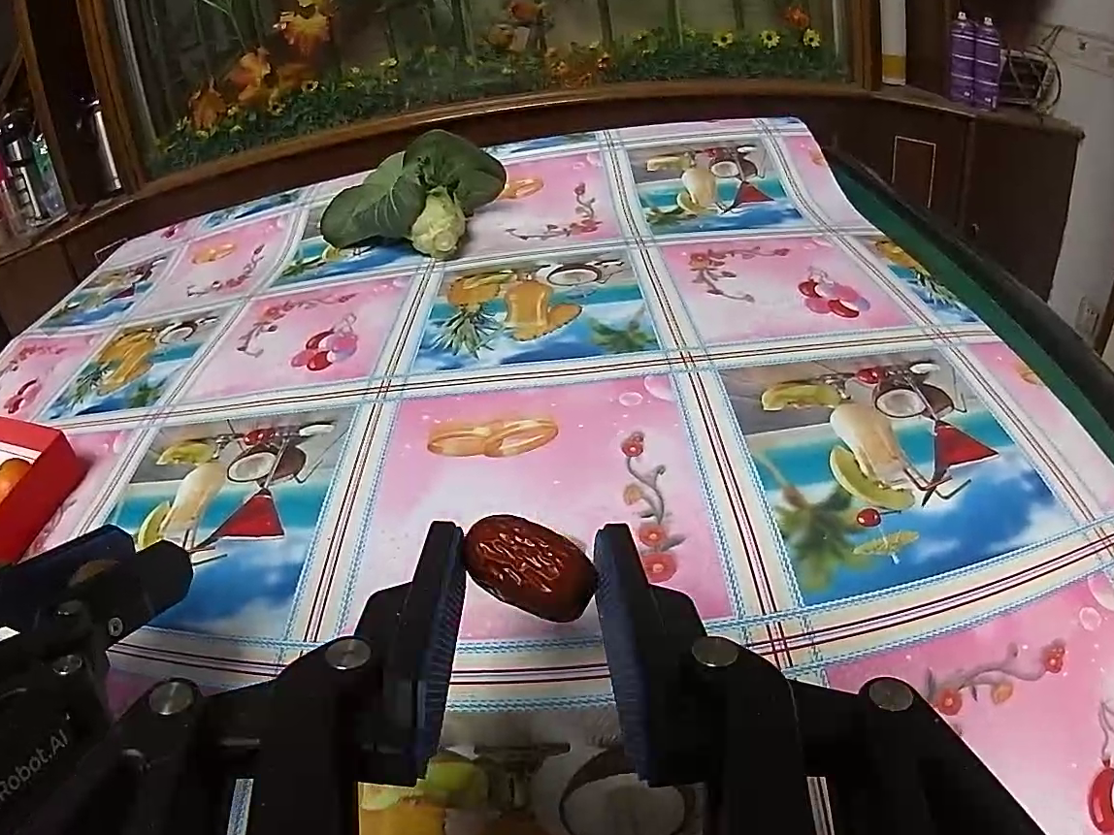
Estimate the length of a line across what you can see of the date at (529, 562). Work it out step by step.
True size ~ 1.8 cm
Endpoints: (512, 606), (545, 526)
Size in the image = sqrt((545 - 512)**2 + (606 - 526)**2) = 87 px
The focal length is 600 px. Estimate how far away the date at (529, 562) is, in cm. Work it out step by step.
Distance from the camera = focal length * true size / size in the image = 600 * 1.8 / 87 = 12.4 cm
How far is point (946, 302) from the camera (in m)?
0.29
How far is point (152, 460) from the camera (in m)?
0.27
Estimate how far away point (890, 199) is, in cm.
41.1
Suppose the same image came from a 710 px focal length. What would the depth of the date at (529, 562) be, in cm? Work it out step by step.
Distance from the camera = focal length * true size / size in the image = 710 * 1.8 / 87 = 14.7 cm
